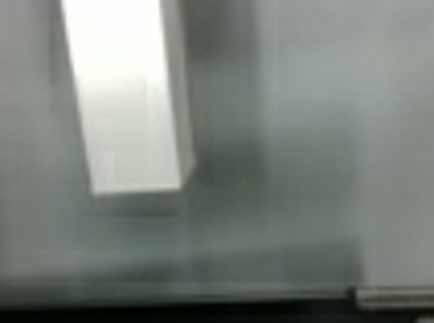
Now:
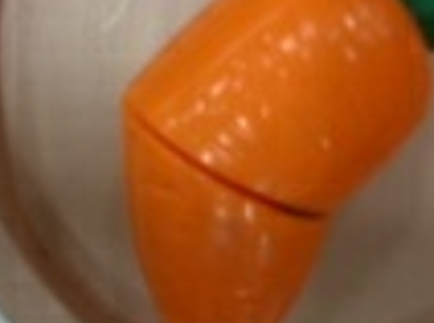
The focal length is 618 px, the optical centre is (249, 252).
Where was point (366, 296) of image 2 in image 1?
out of view
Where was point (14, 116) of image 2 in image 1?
out of view
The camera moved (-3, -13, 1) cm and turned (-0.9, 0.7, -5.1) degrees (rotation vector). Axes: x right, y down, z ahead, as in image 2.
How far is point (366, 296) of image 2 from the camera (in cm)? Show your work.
Match in image 1: out of view, so can't triangulate
Depth ≈ 12.2 cm
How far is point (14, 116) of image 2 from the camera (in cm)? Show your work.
Match in image 1: out of view, so can't triangulate
Depth ≈ 11.4 cm
